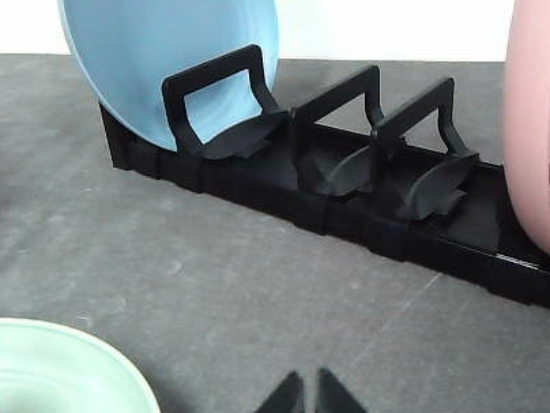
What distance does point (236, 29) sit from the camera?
20.59 inches

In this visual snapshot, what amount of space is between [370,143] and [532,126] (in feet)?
0.369

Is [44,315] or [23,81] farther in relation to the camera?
[23,81]

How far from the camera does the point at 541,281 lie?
311 mm

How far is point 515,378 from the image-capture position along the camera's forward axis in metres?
0.277

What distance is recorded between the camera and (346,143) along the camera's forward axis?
486 millimetres

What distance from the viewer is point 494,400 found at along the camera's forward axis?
26.7 centimetres

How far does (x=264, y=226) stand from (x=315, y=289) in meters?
0.076

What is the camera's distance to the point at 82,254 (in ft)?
1.285

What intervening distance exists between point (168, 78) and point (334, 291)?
0.644ft

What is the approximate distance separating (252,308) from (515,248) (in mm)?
146

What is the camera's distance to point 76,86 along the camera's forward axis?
0.678 meters

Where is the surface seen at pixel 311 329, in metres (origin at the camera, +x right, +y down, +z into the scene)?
(0.019, 0.064, 0.317)

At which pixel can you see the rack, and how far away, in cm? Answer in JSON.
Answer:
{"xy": [405, 210], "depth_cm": 36.2}

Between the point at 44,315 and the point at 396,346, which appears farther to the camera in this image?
the point at 44,315

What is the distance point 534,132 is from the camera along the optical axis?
0.820 ft

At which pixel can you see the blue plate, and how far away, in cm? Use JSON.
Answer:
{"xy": [153, 21], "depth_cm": 47.3}

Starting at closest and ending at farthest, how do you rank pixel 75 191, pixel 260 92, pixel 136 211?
pixel 136 211 → pixel 75 191 → pixel 260 92

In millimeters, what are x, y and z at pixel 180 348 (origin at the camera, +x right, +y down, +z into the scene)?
(-48, 72, 311)
